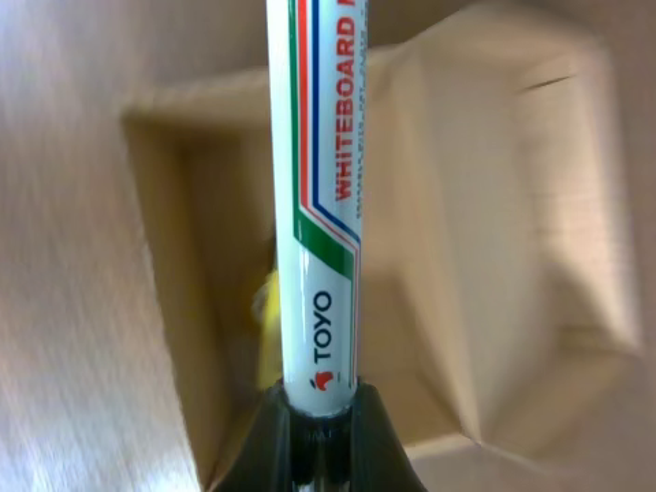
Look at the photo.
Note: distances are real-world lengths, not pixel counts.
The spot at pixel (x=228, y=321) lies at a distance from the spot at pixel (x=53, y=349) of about 5 inches.
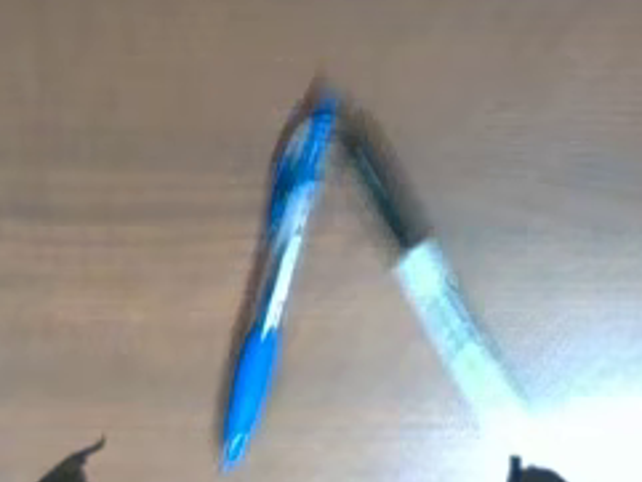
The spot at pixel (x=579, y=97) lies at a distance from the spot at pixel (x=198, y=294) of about 6 inches.
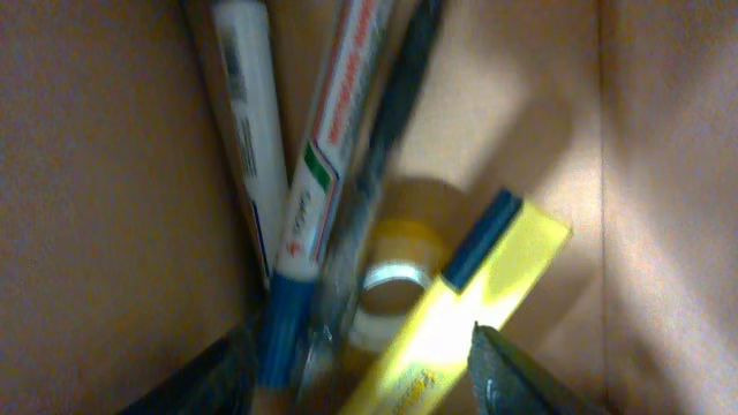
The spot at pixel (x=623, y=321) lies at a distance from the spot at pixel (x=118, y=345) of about 6 inches.
